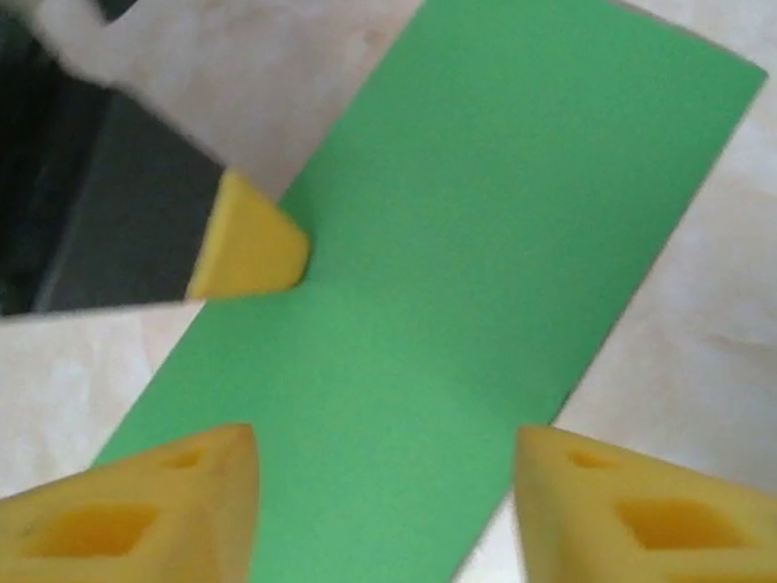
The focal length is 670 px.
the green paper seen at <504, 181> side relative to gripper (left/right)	right
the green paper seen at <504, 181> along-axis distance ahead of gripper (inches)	5
